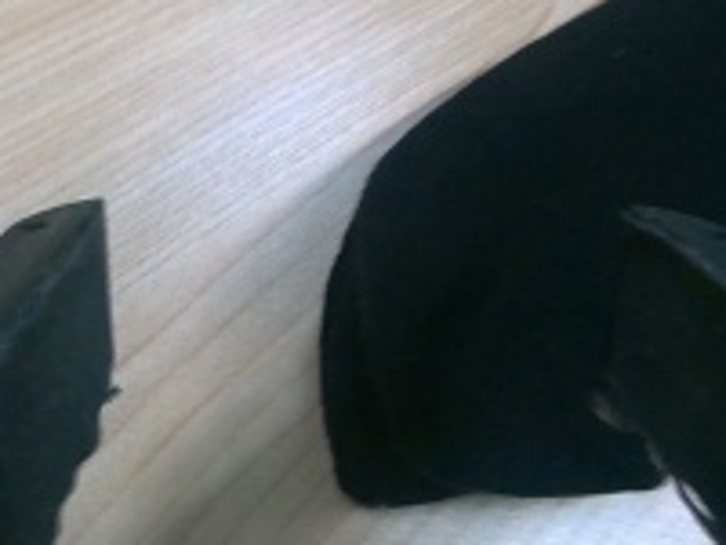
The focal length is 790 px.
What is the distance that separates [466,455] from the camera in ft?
0.469

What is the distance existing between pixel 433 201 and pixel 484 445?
49 millimetres

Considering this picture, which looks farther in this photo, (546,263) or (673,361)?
(546,263)

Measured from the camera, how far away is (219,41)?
6.65 inches

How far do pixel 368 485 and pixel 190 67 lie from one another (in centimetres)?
9.3

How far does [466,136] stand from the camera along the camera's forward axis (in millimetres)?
170

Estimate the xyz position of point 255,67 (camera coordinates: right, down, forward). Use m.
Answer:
(-0.024, -0.045, 0.169)

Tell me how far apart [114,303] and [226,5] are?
75mm

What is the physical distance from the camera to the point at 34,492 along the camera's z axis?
0.075m

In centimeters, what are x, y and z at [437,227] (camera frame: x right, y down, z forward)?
(1.4, -0.9, 15.9)

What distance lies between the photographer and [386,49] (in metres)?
0.179

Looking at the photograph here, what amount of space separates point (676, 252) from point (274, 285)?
0.260 ft

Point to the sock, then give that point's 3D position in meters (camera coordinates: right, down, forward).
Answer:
[535,303], at (0.033, 0.006, 0.156)

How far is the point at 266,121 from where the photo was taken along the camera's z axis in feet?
0.538

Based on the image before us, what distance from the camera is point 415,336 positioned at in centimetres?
15.0

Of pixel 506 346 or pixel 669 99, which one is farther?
pixel 669 99

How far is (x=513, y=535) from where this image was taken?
144mm
